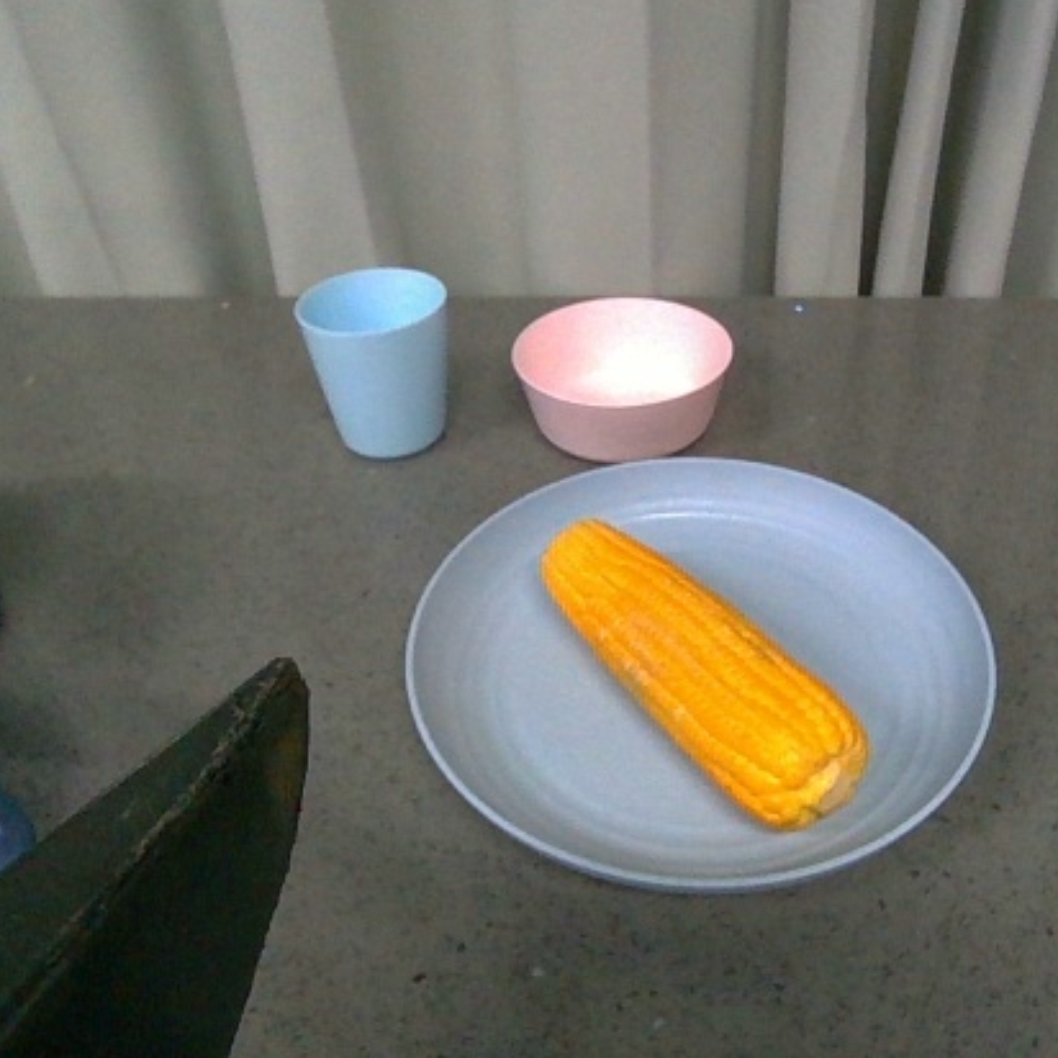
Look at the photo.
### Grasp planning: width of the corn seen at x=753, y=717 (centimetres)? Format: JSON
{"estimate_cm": 4.8}

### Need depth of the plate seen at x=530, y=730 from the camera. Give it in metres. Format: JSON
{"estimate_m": 0.383}

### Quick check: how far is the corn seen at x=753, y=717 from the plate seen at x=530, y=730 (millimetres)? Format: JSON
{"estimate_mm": 92}

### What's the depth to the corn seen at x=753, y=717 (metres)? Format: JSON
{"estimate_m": 0.338}

